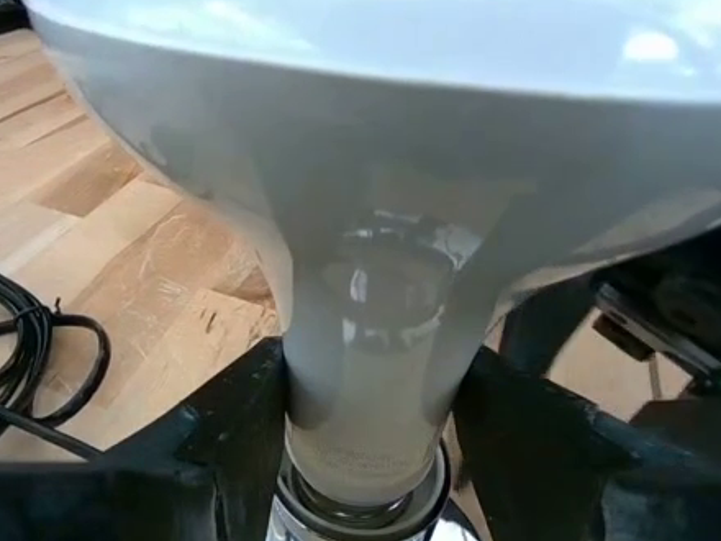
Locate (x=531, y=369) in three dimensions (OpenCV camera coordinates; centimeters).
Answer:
(5.5, 3.2, 17.9)

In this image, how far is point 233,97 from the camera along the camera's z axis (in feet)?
0.16

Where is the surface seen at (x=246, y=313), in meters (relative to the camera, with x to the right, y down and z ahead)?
(-0.056, 0.021, 0.254)

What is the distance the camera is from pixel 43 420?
0.18 meters

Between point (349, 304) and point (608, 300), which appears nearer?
point (349, 304)

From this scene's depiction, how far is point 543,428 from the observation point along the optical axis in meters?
0.07

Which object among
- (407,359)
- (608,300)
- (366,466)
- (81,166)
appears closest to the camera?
(407,359)

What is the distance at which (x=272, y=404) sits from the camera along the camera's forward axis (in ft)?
0.28

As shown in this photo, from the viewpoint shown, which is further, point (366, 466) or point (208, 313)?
point (208, 313)

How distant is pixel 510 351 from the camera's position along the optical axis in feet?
0.59

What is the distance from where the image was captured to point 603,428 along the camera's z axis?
70 mm

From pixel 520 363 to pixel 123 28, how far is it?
15.9 centimetres

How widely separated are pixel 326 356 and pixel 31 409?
168 millimetres

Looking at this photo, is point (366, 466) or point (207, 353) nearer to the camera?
point (366, 466)

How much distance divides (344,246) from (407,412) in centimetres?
3.8

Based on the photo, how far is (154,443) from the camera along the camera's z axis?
0.201 feet

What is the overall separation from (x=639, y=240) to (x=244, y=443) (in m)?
0.05

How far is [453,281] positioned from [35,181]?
32.9cm

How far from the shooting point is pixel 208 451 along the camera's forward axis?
6.0 cm

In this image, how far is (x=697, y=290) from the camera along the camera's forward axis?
16.1 cm

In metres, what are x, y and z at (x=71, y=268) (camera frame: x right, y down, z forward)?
(-0.147, -0.001, 0.255)

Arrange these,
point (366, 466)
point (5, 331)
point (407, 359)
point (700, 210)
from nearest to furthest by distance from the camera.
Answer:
point (700, 210), point (407, 359), point (366, 466), point (5, 331)

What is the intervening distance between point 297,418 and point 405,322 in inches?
1.47
